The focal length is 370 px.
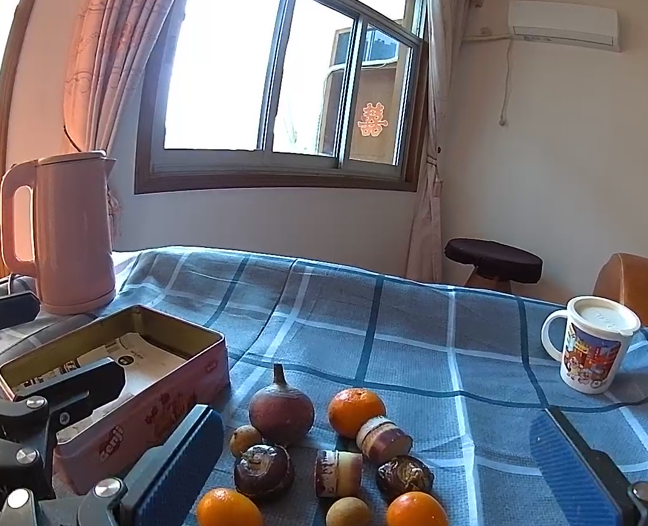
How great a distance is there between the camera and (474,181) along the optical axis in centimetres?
243.7

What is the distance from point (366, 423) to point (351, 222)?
1.85 meters

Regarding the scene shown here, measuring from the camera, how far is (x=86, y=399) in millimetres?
112

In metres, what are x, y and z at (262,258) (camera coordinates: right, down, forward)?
(-0.095, -0.008, 0.566)

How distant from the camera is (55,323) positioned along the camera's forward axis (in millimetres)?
408

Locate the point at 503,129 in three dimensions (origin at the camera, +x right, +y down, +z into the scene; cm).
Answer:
(119.9, -95.7, 223.6)

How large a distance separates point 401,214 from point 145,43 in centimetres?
187.1

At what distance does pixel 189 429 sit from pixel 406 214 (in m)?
2.46

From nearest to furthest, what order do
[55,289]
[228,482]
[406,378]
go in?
[228,482], [406,378], [55,289]

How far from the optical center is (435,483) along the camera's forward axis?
23.0 centimetres

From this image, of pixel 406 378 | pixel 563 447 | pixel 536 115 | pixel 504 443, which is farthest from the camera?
pixel 536 115

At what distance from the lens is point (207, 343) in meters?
0.36

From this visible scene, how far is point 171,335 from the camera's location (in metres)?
0.38

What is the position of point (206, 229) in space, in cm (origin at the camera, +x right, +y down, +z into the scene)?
(-46.4, -13.8, 141.6)

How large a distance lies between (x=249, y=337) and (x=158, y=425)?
0.19m

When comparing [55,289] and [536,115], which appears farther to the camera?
[536,115]

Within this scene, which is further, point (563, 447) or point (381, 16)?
point (381, 16)

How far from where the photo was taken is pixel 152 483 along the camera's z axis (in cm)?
6.9

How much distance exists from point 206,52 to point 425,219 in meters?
1.74

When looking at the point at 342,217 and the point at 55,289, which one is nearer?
the point at 55,289

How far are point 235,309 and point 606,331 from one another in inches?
18.18

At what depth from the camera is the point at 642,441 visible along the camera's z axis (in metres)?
0.23

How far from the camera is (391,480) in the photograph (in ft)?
0.70
